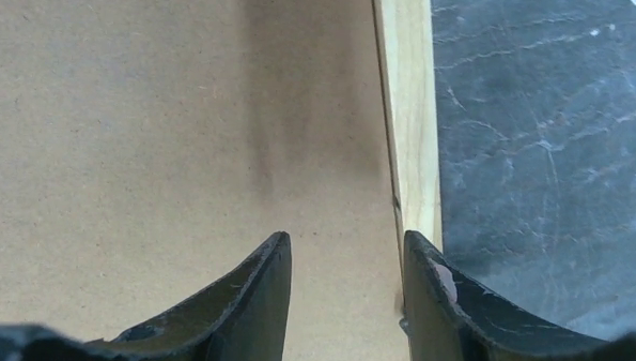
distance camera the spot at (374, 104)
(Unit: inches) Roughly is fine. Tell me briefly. In camera coordinates, the spot at (374, 104) has a depth of 6 in.
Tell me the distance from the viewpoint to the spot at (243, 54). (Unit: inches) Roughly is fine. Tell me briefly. Seen from the camera, the spot at (243, 54) lies at a depth of 6 in.
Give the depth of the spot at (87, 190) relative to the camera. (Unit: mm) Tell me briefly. Relative to the camera, the spot at (87, 190) sits at a depth of 156 mm.
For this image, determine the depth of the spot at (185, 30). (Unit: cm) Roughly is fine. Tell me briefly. The camera is separated from the spot at (185, 30) by 14 cm.
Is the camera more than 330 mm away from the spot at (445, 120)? No.
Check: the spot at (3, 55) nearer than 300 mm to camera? Yes.
